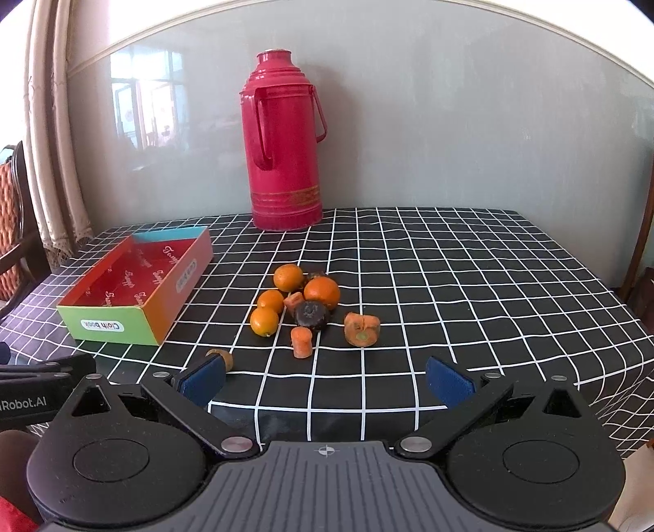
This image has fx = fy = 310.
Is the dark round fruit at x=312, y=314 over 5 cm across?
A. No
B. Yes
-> A. No
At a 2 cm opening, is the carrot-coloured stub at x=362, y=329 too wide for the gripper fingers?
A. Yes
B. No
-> A. Yes
